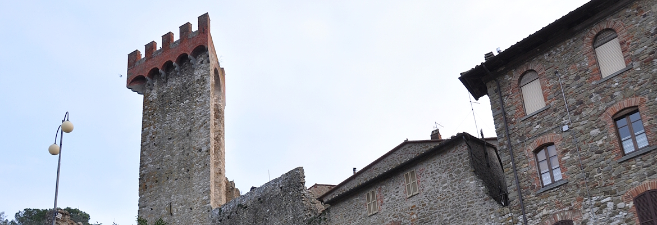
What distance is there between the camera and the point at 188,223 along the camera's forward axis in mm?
27656

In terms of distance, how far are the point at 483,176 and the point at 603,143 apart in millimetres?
4064

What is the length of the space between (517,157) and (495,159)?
2957 mm

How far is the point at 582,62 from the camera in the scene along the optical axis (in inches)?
645

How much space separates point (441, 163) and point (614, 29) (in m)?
6.22

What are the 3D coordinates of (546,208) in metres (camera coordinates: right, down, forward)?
(5.59, 2.48, 16.02)

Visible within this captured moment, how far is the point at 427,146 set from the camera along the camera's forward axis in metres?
26.4

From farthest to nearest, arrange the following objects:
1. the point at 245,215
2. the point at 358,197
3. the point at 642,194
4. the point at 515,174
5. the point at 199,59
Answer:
the point at 199,59
the point at 245,215
the point at 358,197
the point at 515,174
the point at 642,194

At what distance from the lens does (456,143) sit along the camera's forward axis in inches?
741

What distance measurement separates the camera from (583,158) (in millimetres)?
15555

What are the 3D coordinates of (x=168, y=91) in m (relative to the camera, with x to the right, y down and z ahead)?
(-8.15, -1.07, 31.66)

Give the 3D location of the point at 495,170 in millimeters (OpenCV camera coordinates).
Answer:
(5272, 1816, 19656)

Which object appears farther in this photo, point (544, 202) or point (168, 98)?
point (168, 98)

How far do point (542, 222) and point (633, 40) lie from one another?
5.08 metres

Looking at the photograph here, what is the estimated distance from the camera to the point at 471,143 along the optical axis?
18.8 meters

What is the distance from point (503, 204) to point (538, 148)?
1884 millimetres

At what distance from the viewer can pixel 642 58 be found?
50.0 feet

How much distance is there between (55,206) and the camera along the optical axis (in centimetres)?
1734

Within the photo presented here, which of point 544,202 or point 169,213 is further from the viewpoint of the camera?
point 169,213

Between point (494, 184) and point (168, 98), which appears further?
point (168, 98)

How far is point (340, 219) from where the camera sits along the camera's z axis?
2214 centimetres

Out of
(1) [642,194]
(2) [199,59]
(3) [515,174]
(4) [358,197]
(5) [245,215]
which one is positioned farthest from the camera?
(2) [199,59]

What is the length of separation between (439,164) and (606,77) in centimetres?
558
